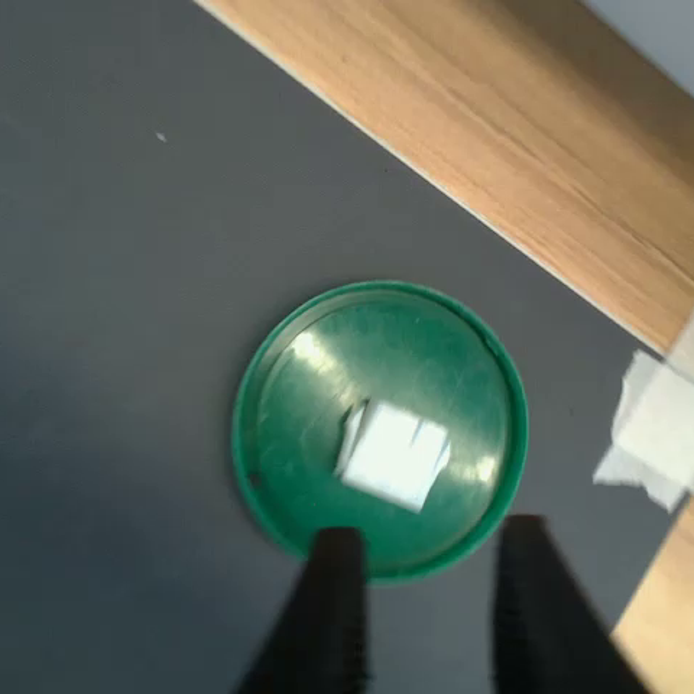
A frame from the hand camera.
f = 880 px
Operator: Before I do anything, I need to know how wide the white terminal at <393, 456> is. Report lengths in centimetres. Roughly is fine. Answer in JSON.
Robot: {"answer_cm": 3}
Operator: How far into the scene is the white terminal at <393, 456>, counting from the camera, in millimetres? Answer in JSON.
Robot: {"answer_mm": 249}
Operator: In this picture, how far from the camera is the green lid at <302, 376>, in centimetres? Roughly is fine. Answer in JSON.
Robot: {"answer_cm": 25}
